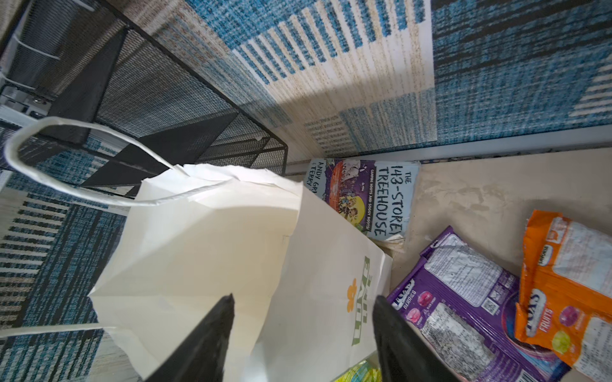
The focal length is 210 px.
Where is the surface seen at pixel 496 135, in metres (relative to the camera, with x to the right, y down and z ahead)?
(0.287, -0.074, 0.318)

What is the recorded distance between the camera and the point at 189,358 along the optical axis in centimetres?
6.2

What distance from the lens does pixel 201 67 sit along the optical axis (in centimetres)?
30.4

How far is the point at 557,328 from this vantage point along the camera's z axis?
7.73 inches

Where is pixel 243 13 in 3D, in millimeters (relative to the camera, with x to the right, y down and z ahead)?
(-63, -173, 228)

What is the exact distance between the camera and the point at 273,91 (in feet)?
1.059

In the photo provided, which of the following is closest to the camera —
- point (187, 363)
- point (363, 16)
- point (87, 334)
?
point (187, 363)

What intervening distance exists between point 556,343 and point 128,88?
0.628m

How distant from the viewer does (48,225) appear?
429 mm

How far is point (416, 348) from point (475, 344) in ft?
0.793

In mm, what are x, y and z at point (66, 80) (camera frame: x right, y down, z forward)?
(-332, -142, 302)

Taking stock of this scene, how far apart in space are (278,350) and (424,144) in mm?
367

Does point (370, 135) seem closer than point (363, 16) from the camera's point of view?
No

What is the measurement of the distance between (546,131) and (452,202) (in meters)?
0.154

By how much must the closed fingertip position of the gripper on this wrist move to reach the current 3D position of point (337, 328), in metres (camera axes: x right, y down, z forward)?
(0.027, 0.047, 0.066)

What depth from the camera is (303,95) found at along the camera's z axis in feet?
1.053

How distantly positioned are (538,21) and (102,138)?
2.416 feet

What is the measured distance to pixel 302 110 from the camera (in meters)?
0.350

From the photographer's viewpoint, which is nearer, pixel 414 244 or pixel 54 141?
pixel 54 141

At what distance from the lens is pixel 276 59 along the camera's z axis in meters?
0.272

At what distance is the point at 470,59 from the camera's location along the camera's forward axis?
0.755ft

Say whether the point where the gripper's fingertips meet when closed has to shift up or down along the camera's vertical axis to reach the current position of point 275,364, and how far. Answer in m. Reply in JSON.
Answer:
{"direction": "down", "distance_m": 0.031}

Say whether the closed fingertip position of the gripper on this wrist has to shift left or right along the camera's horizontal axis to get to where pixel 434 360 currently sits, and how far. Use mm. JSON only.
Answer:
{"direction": "right", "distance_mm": 39}

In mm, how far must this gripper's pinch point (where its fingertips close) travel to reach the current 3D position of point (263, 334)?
20

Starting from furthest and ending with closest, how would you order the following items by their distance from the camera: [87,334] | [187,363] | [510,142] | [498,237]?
1. [87,334]
2. [510,142]
3. [498,237]
4. [187,363]

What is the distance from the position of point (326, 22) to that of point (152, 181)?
0.235 meters

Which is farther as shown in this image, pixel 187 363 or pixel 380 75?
pixel 380 75
